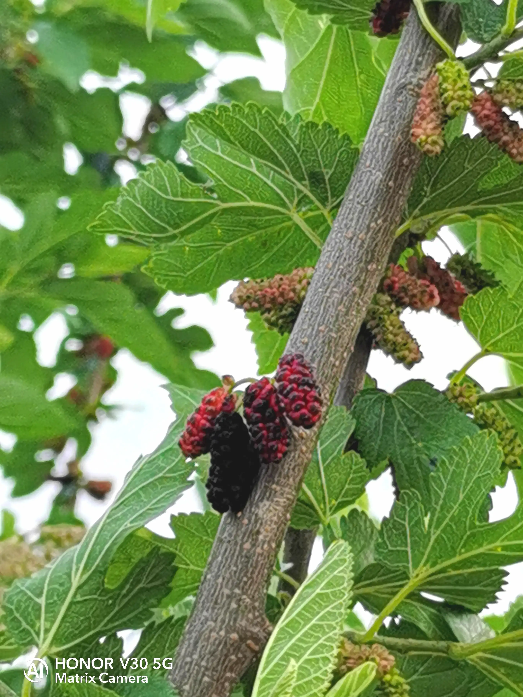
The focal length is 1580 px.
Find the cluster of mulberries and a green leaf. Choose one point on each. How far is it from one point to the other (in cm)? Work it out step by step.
Cluster of mulberries: pixel (251, 433), depth ≈ 39.3 cm
Green leaf: pixel (242, 202), depth ≈ 46.0 cm
Offset in the image plane ≈ 6.4 cm
Depth offset = 46.0 - 39.3 = 6.7 cm
Straight-line distance = √(offset in the image plane² + depth offset²) = √(6.4² + 6.7²) = 9.3 cm
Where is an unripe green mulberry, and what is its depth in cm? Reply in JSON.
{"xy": [275, 297], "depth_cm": 43.6}
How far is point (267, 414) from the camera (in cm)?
39.3
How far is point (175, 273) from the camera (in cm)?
47.8
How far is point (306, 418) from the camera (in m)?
0.391
